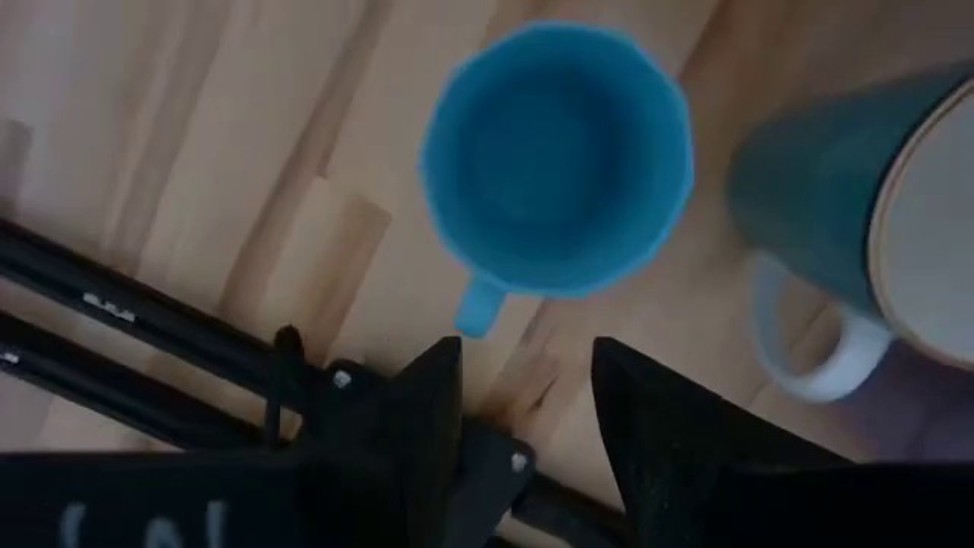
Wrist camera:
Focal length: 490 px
If a rail moved the gripper sideways until it reached the teal mug at pixel (x=849, y=172), would it carry the gripper left or right in the camera image?
Answer: right
Suppose the teal mug at pixel (x=849, y=172) is to be moved into the blue mug at pixel (x=556, y=162)'s column of the photo. Is the needed shift toward the left?
Answer: yes
Is it correct to say that the blue mug at pixel (x=556, y=162) sits farther from the camera than the teal mug at pixel (x=849, y=172)?
Answer: yes
